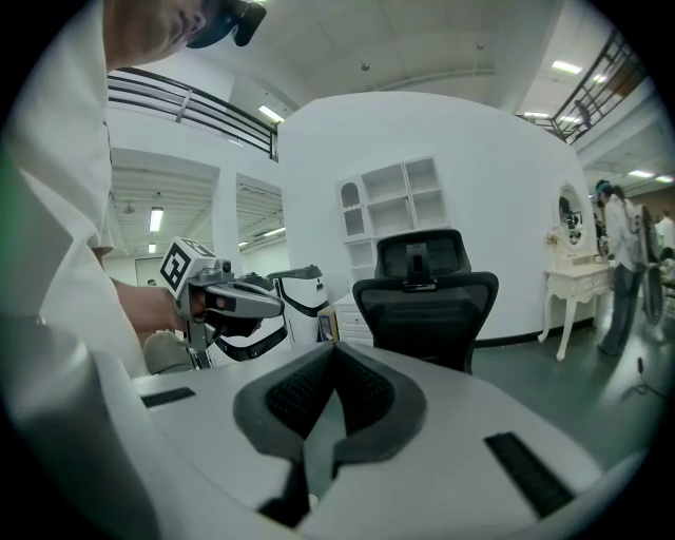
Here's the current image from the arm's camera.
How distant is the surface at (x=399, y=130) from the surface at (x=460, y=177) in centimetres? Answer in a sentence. The real-world distance between the surface at (x=460, y=177) and the surface at (x=399, y=130) is approximately 78 centimeters.
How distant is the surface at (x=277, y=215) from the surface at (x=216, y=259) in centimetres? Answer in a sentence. The real-world distance between the surface at (x=216, y=259) and the surface at (x=277, y=215) is approximately 429 centimeters.
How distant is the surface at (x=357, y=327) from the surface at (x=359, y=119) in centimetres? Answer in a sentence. The real-world distance between the surface at (x=359, y=119) and the surface at (x=357, y=327) is approximately 224 centimeters.
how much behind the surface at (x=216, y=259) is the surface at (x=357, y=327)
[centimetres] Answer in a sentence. The depth of the surface at (x=357, y=327) exceeds that of the surface at (x=216, y=259) by 99 centimeters.
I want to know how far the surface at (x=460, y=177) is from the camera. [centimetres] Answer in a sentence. As far as I can tell, the surface at (x=460, y=177) is 107 centimeters from the camera.
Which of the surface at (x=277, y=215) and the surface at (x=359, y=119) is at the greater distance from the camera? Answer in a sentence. In this photo, of the surface at (x=277, y=215) and the surface at (x=359, y=119), the more distant one is the surface at (x=277, y=215).
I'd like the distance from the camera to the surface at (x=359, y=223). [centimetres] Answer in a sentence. The surface at (x=359, y=223) is at a depth of 153 centimeters.
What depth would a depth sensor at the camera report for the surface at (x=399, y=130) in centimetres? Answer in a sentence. Looking through the camera, the surface at (x=399, y=130) is about 127 centimeters away.
